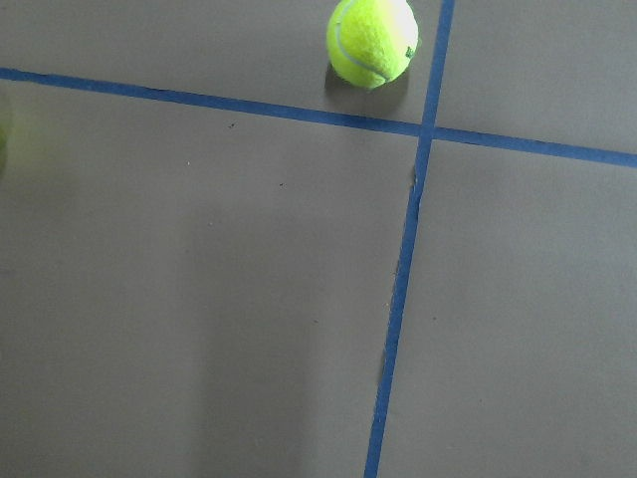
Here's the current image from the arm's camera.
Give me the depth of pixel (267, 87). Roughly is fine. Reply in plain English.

In camera coordinates, pixel (267, 87) has a depth of 383 mm.

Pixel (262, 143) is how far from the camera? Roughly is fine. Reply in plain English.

The depth of pixel (262, 143) is 382 mm.

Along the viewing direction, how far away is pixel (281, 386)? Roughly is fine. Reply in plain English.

Looking through the camera, pixel (281, 386) is about 375 mm away.

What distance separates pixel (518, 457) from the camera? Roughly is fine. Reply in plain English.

Relative to the camera, pixel (518, 457) sits at a depth of 358 mm.

